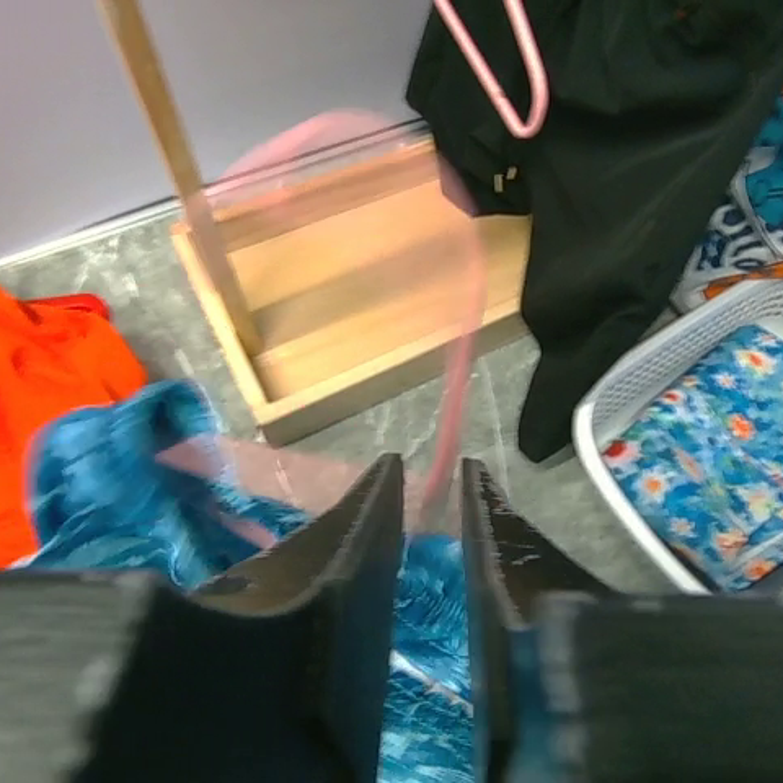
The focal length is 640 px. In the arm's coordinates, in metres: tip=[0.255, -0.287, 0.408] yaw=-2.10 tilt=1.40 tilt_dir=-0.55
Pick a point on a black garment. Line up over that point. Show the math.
Black garment: pixel (666, 85)
Where the gripper would land: (398, 672)
Error right in the image: about 0.147 m
Error up in the image: about 0.318 m
Image right, in the arm's axes = (cos(yaw), sin(yaw)) = (cos(-2.10), sin(-2.10)) = (-0.505, -0.863)
Image up, in the arm's axes = (-sin(yaw), cos(yaw)) = (0.863, -0.505)
Move = error right * image right + error up * image up = 0.147 * (-0.505, -0.863) + 0.318 * (0.863, -0.505) = (0.200, -0.287) m
Goal = tip + move = (0.255, -0.287) + (0.200, -0.287) = (0.455, -0.574) m
Length of the move = sqrt(0.200^2 + (-0.287)^2) = 0.350 m
Lined up already (within 0.02 m)? 0.350 >= 0.02, so no
